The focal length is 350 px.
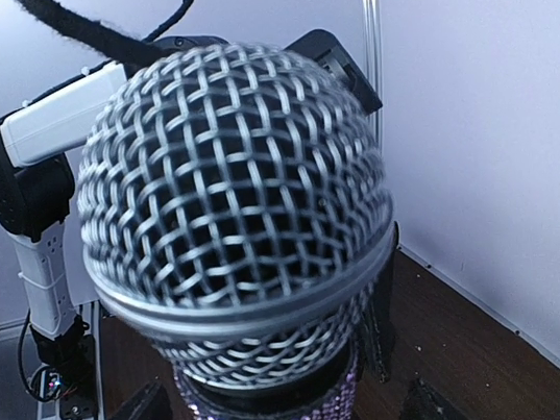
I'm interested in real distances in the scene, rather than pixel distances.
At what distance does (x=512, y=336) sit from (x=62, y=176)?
75.2 centimetres

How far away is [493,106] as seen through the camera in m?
0.527

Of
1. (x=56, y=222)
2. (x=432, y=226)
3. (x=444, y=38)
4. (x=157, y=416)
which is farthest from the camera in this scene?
(x=432, y=226)

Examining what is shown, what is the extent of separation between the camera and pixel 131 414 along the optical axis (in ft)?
0.240

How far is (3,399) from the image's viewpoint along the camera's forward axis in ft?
1.464

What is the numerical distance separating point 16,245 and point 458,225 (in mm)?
769

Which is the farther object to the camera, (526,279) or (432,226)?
(432,226)

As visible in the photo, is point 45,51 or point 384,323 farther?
point 45,51

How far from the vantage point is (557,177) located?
1.448ft

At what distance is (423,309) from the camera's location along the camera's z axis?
0.636 m

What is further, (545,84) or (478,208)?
(478,208)

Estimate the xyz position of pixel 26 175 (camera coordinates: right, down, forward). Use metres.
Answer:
(-0.267, -0.037, 0.306)

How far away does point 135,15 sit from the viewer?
1.772 feet

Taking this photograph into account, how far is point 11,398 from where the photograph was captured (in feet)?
1.485

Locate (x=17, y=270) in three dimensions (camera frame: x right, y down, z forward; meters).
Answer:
(-0.564, 0.128, 0.608)

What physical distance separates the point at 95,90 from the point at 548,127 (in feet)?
1.967

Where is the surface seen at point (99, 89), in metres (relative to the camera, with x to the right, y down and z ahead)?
(-0.137, -0.092, 0.236)

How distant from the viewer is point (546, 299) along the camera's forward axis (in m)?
0.490

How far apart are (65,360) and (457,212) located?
781mm

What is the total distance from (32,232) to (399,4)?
0.780m

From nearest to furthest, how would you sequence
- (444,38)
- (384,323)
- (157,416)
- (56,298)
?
1. (157,416)
2. (384,323)
3. (56,298)
4. (444,38)

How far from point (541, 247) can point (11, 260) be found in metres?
1.022

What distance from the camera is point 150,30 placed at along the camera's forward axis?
1.852 feet
